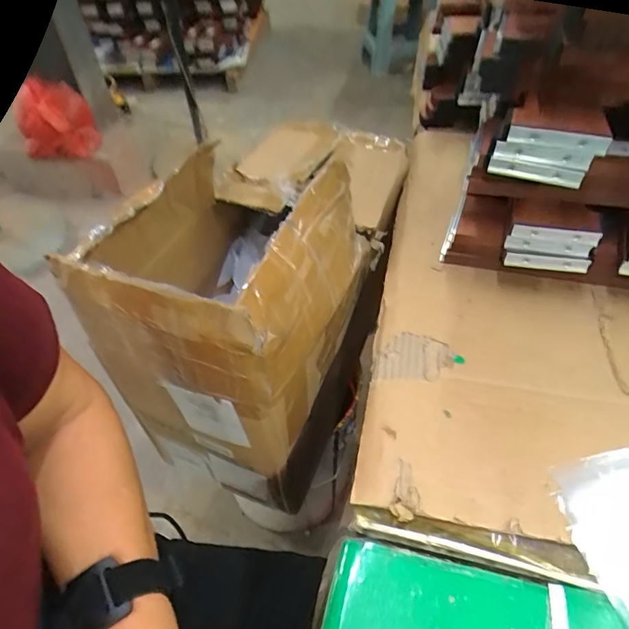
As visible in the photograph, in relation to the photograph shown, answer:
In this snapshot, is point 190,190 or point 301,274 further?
point 190,190

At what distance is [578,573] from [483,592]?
72mm

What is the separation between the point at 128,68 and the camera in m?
2.234

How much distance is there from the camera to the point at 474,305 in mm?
507

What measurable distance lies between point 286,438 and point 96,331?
0.213m

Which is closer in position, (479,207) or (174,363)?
(174,363)

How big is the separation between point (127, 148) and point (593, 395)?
164.8cm

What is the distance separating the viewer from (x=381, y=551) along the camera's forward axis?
345mm

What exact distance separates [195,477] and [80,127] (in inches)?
49.54

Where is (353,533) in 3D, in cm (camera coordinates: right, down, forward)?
(3.1, 17.2, 35.7)

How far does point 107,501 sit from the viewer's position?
11.61 inches

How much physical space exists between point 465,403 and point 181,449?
1.149 feet

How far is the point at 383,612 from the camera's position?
12.73 inches

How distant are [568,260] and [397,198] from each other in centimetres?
32.3

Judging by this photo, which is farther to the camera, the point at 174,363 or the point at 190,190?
the point at 190,190

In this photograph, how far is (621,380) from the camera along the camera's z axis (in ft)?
1.388

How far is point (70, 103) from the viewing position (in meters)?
1.511

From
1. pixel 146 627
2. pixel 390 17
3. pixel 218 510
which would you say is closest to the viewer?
pixel 146 627

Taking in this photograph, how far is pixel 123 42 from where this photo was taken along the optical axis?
2.199 m

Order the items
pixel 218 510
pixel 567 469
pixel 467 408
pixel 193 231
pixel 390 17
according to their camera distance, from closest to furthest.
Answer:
pixel 567 469 < pixel 467 408 < pixel 193 231 < pixel 218 510 < pixel 390 17

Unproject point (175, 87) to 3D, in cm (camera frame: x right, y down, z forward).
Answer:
(-64.1, -104.5, 209.2)

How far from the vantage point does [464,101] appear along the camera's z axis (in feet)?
2.426

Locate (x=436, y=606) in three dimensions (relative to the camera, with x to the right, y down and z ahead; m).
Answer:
(0.086, 0.206, 0.322)
